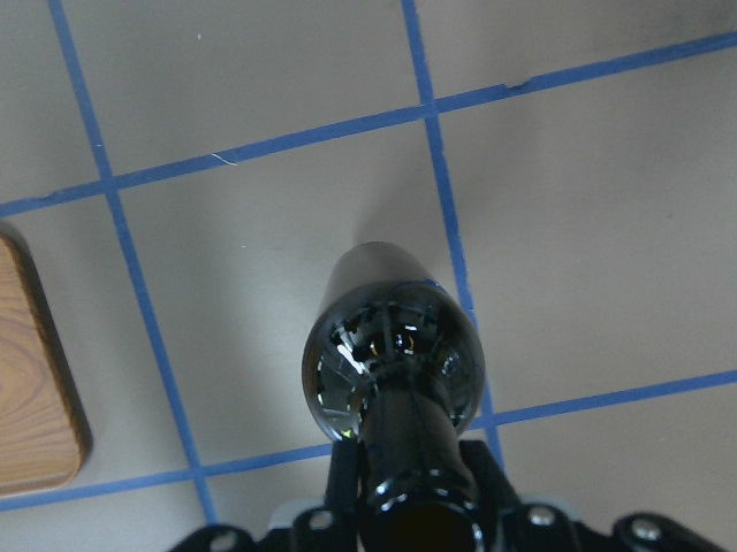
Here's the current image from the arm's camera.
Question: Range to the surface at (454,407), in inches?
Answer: 7.6 in.

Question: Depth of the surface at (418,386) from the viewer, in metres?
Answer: 0.170 m.

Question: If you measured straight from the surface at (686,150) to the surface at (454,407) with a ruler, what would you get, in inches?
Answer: 11.6 in.

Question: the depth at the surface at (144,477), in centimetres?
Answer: 44.3 cm.

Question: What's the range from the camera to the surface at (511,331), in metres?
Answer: 0.402 m.

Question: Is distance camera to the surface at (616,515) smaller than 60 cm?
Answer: Yes.

